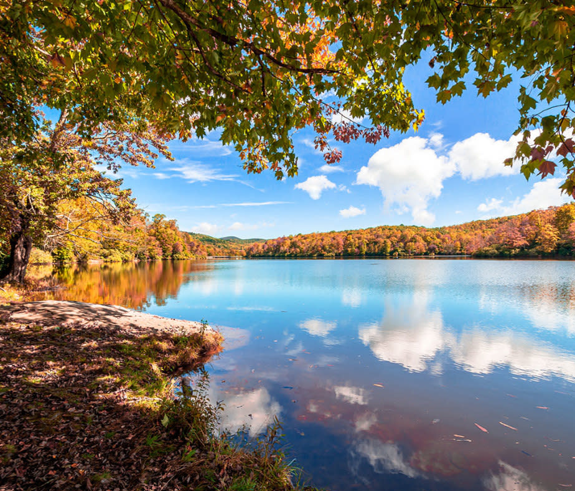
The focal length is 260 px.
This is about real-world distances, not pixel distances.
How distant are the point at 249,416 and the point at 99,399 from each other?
9.52 ft

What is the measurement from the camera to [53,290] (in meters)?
17.7

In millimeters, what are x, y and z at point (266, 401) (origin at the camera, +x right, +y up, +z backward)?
(-523, -3782, -6227)

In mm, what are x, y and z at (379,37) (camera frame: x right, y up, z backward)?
(1200, 2726, -3340)

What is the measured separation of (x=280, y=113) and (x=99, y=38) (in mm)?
2178

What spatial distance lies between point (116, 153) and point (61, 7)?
11630 millimetres

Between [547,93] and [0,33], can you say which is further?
[0,33]

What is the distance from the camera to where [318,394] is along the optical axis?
21.7 ft

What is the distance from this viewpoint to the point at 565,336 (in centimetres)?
1096

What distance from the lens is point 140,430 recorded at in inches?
147

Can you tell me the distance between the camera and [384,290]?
923 inches

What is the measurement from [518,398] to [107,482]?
8.89 meters

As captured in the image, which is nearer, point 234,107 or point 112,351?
point 234,107

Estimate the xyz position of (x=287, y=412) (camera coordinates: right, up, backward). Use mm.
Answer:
(6, -3800, -5859)

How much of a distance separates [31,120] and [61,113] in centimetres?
812

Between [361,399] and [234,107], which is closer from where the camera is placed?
[234,107]

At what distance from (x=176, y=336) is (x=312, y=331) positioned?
603 centimetres

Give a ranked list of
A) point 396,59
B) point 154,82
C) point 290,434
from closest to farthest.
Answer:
1. point 154,82
2. point 396,59
3. point 290,434

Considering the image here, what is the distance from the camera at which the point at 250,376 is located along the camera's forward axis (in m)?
7.59

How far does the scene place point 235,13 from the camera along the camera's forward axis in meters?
3.25

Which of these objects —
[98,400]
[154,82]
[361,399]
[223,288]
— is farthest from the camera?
[223,288]

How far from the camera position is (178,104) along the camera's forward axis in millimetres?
4288

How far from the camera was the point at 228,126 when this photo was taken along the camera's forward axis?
147 inches
